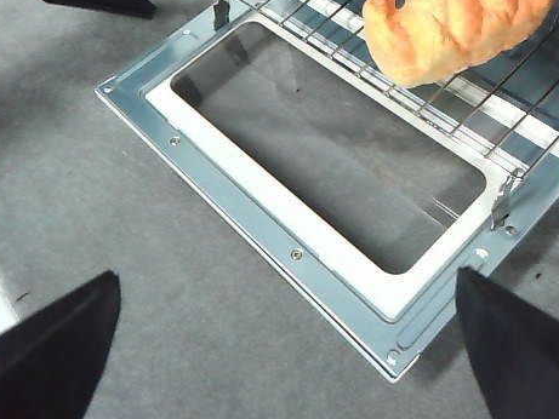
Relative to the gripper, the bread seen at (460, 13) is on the right.
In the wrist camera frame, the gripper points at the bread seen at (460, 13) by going up.
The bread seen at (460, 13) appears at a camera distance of 29 centimeters.
